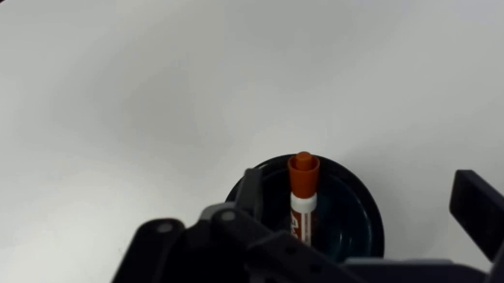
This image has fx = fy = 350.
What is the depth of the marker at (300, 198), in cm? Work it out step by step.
Physical span ≈ 1.6 cm
Endpoints: (290, 198), (316, 198)
Span in the image = 316 - 290 = 26 px
Depth = focal length × physical span / span in the image = 350 × 1.6 / 26 = 21.5 cm
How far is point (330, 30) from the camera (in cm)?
35.0
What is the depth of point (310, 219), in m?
0.229
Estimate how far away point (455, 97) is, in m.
0.340
